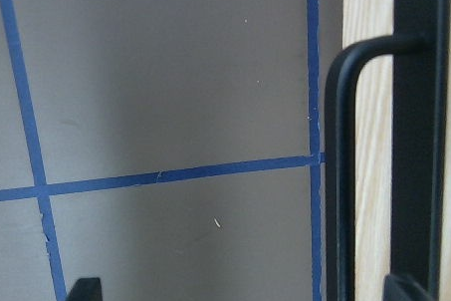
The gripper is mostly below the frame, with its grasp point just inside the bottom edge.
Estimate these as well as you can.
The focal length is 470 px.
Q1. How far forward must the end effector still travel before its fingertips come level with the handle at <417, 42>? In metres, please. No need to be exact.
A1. Around 0.04 m.

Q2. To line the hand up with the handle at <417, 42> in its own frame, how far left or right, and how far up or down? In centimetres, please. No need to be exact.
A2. Right by 7 cm, then up by 8 cm.

